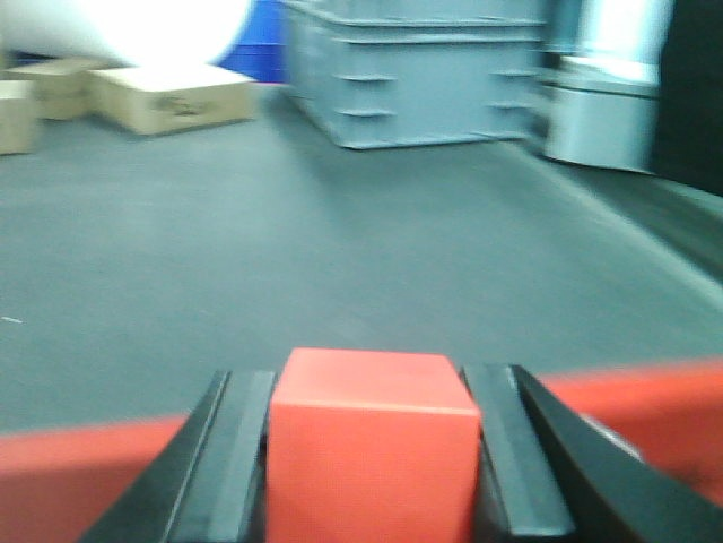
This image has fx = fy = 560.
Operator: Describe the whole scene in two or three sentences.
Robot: A red-orange block-shaped object sits between two dark gripper fingers in the foreground, with a red strip running along the near edge behind it. Beyond that is a wide, mostly empty dark grey-green surface. At the back are cardboard boxes, a large white rounded object, something blue, grey-blue plastic crates and a pale container.
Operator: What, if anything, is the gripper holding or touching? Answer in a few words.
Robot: A red-orange block-shaped object
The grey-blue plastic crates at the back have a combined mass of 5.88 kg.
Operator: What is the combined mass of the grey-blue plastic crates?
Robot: The grey-blue plastic crates have a combined mass of 5.88 kg.
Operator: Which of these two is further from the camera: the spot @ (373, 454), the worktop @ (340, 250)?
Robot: The worktop.
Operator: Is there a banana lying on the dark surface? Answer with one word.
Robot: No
